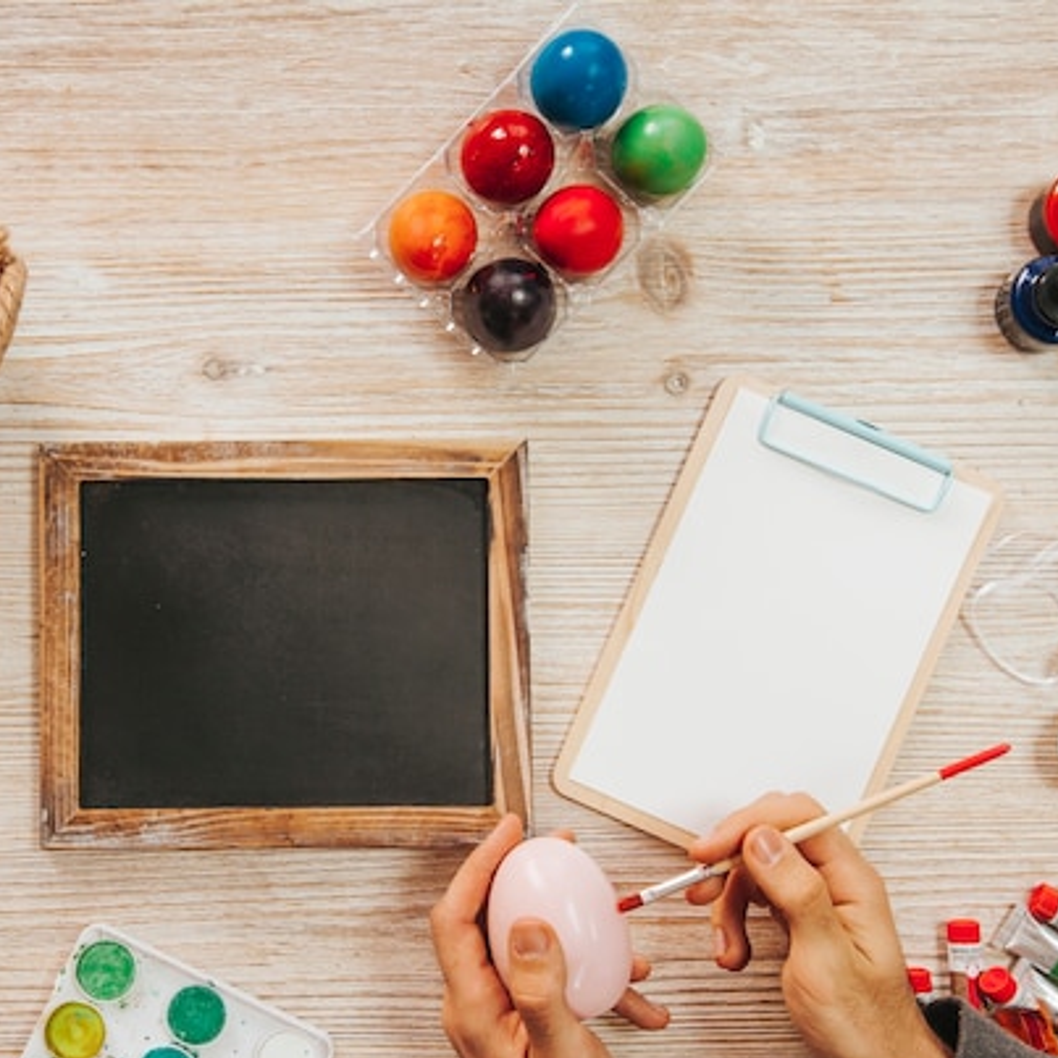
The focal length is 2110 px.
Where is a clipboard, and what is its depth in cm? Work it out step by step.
Pixel: (775, 615)
Edges: (628, 820), (907, 442)
Span in pixels = sqrt((907 - 628)^2 + (820 - 442)^2) = 470 px
Physical span ≈ 23.0 cm
Distance = focal length * physical span / span in pixels = 2110 * 23.0 / 470 = 103.3 cm
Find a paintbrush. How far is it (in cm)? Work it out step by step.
Pixel: (812, 828)
Edges: (618, 907), (1006, 744)
Span in pixels = sqrt((1006 - 618)^2 + (907 - 744)^2) = 421 px
Physical span ≈ 19.6 cm
Distance = focal length * physical span / span in pixels = 2110 * 19.6 / 421 = 98.2 cm
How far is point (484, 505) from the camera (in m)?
1.023
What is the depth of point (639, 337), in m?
1.038
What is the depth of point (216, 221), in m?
1.032
